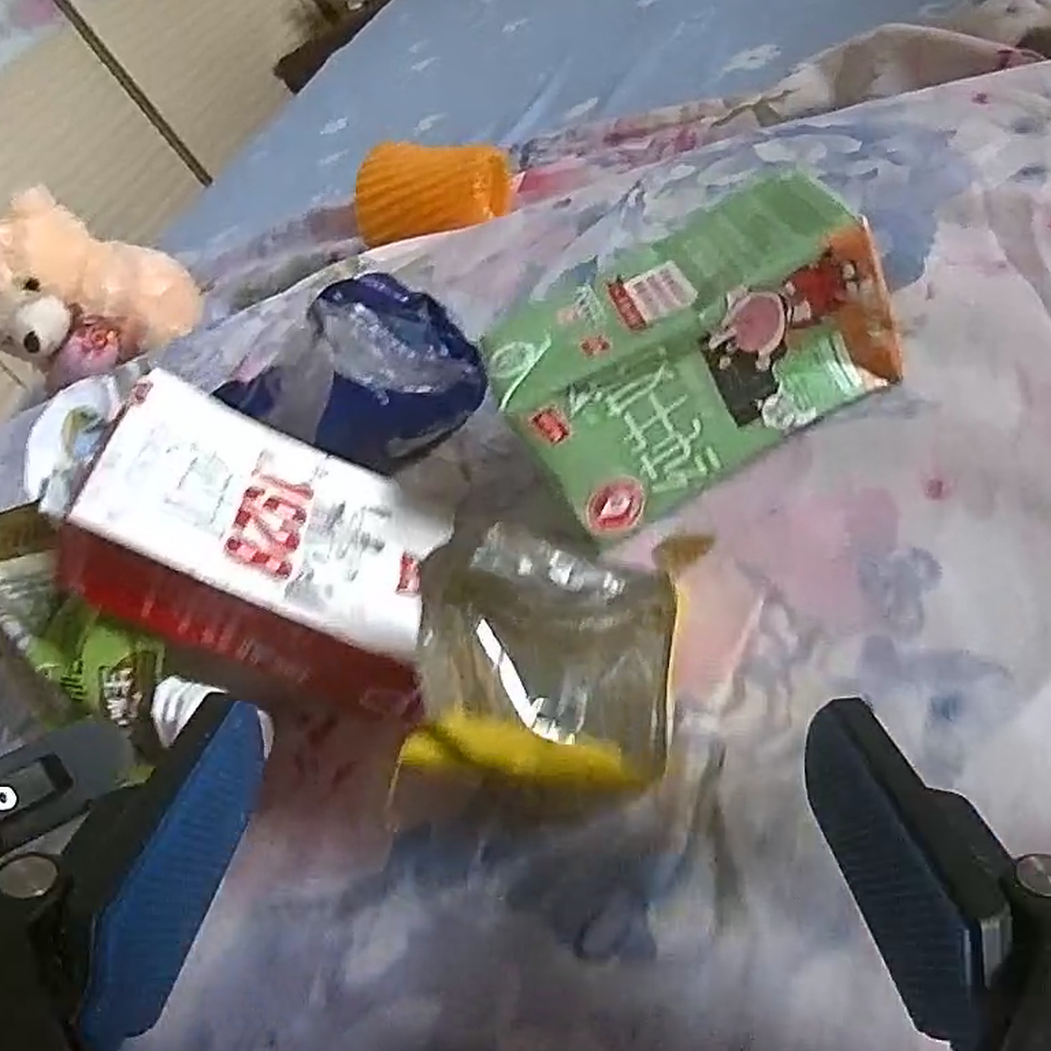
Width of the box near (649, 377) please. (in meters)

0.053 m

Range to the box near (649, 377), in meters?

0.170 m

